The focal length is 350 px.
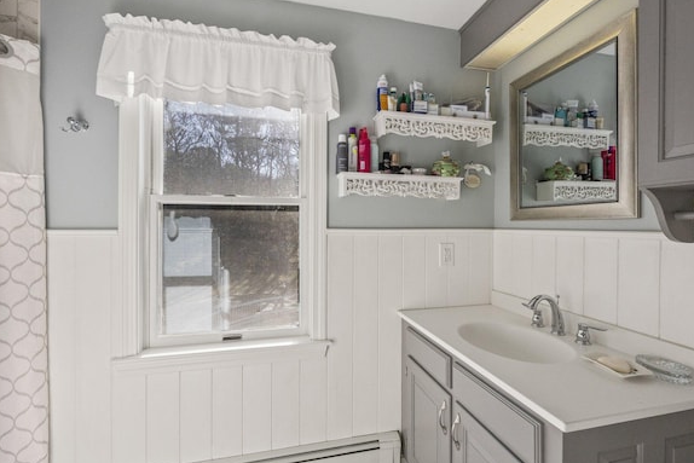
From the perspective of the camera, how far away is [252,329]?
176cm

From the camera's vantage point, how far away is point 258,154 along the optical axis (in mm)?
1737

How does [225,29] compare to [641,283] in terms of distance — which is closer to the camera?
[641,283]

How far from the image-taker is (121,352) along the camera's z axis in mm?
1555

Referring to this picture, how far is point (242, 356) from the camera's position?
5.42 feet

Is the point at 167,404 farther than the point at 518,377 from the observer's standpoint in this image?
Yes

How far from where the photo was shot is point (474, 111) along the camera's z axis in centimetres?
177

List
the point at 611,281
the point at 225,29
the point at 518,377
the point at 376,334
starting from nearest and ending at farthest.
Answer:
the point at 518,377
the point at 611,281
the point at 225,29
the point at 376,334

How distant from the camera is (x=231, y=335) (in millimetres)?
1735

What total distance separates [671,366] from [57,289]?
2250 mm

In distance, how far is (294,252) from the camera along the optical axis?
1.80 meters

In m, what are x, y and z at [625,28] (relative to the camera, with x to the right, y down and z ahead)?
(0.99, -0.72, 1.18)

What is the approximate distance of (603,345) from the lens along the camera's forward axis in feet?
4.20

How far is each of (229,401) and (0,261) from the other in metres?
1.07

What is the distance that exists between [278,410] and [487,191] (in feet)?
5.23

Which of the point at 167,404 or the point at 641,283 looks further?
the point at 167,404

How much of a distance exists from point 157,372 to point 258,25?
1673 millimetres

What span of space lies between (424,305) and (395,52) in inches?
53.3

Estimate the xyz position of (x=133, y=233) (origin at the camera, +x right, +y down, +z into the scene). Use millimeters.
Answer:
(-937, 9, 1552)

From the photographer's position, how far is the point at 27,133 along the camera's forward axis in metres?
1.41

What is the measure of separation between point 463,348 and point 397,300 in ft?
1.95

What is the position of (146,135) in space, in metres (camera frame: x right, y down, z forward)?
(-0.91, -0.44, 1.59)

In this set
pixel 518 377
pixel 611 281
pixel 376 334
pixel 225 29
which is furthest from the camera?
pixel 376 334
